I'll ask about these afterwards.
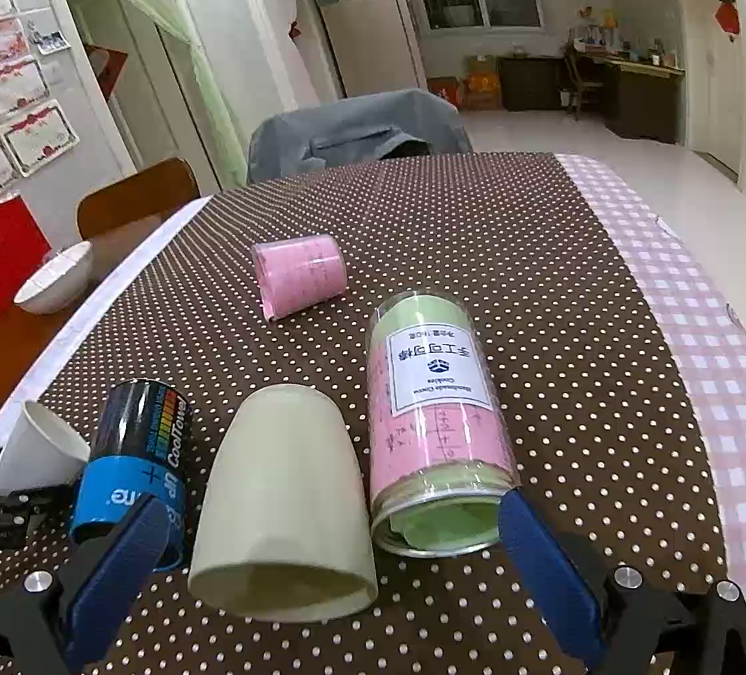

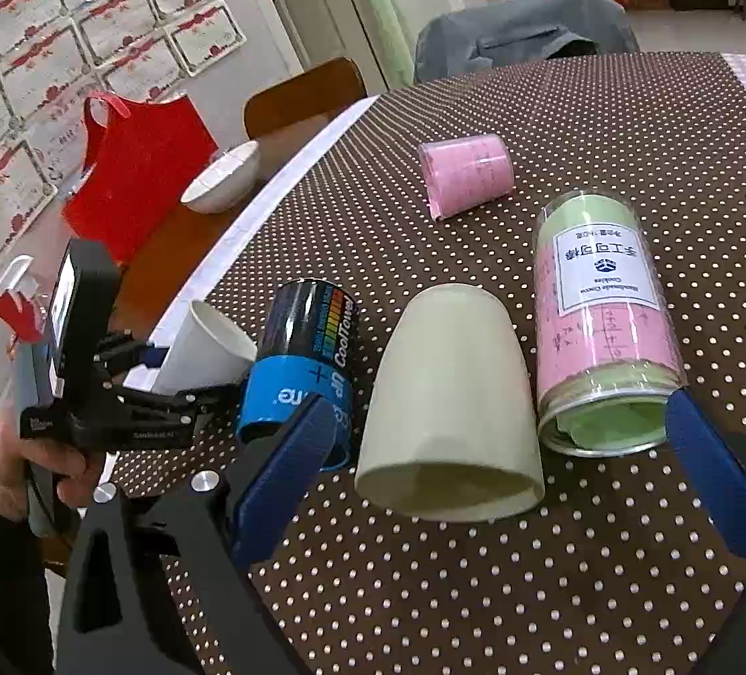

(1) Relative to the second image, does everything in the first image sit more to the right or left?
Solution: left
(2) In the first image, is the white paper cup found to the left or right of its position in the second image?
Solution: left
